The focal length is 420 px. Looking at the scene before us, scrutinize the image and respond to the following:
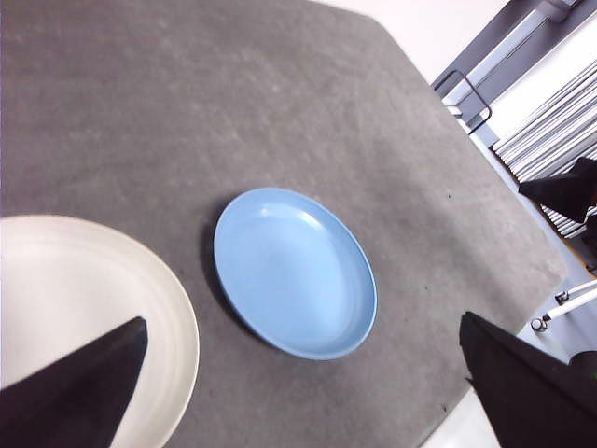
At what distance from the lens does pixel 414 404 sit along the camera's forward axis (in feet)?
1.52

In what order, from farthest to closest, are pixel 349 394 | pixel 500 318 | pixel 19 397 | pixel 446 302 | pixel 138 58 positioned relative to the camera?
pixel 500 318
pixel 446 302
pixel 138 58
pixel 349 394
pixel 19 397

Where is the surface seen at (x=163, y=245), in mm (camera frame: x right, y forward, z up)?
(-133, 397, -20)

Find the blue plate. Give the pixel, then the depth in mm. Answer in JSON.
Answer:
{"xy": [294, 271], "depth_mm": 462}

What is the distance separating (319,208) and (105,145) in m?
0.24

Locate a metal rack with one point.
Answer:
[550, 122]

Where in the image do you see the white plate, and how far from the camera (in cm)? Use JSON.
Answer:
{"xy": [76, 318], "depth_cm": 32.2}

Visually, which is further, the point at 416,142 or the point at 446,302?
the point at 416,142

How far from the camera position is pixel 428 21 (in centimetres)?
129.6

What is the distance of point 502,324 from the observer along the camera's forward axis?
648 mm

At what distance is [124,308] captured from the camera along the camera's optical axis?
0.35m

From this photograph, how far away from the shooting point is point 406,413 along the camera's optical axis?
0.45 metres

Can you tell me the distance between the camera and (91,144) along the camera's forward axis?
414 mm

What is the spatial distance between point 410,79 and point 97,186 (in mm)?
816

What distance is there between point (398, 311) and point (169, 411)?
12.33 inches

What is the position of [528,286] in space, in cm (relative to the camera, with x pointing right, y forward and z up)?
(40.1, 76.6, -11.1)

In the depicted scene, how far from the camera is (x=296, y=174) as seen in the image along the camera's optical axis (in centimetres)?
56.9

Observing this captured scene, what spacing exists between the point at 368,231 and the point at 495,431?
1.610 ft

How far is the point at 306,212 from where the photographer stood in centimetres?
51.1

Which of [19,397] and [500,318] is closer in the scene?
[19,397]
